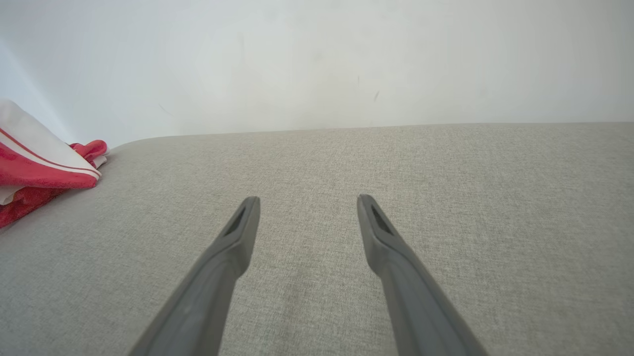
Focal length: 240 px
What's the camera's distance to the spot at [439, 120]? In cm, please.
45.5 cm
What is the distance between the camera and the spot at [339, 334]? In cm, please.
12.3 cm
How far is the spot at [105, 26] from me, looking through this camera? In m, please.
0.557 m
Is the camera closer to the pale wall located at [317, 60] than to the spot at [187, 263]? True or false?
false
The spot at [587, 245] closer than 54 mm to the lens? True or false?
false
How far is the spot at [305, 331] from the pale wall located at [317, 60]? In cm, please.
47.6 cm
